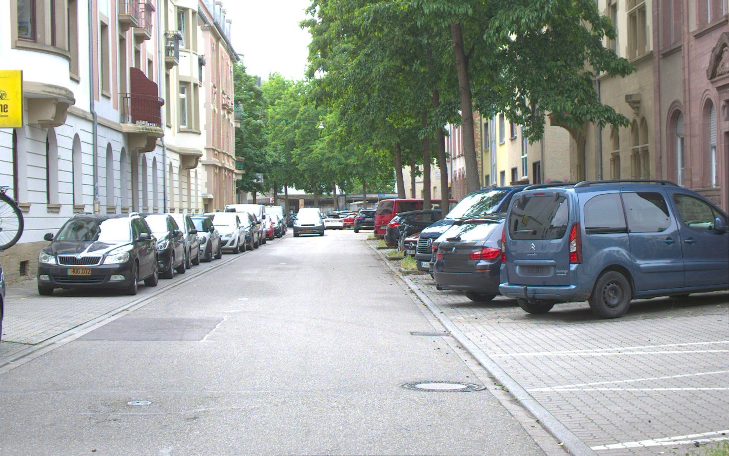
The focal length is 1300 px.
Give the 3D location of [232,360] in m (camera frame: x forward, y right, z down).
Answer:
(13.93, -1.39, 1.46)

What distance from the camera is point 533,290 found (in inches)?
703

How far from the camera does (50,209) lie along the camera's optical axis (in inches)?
1181

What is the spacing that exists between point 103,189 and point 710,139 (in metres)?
16.9

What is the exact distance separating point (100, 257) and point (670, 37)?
16475mm

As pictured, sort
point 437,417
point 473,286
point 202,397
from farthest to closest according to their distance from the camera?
point 473,286 → point 202,397 → point 437,417

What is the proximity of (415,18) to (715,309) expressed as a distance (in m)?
19.7

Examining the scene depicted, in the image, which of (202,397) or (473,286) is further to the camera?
(473,286)

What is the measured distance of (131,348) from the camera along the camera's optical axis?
15.2 m

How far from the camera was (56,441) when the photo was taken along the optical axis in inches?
351

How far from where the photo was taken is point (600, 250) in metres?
17.0

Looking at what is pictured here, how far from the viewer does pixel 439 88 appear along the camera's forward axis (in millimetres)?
40208

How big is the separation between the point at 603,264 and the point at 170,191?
114 ft

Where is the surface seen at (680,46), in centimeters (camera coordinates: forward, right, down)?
(3200, 783, -432)

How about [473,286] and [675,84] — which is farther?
[675,84]

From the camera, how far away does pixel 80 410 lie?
33.5ft

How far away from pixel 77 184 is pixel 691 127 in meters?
15.4

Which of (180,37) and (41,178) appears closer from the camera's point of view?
(41,178)

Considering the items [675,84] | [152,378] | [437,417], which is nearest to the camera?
[437,417]

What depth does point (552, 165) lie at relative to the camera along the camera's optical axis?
4981 cm

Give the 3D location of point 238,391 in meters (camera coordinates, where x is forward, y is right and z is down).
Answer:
(11.38, -1.08, 1.46)

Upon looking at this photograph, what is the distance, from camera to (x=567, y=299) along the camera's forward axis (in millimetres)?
17210

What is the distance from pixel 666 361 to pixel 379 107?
30.8 m
